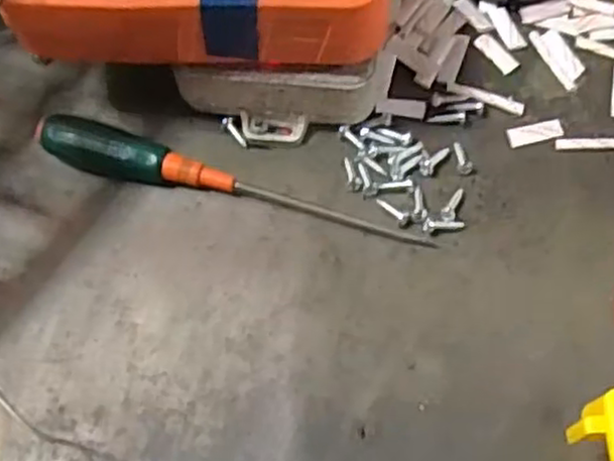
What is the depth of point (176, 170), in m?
0.254
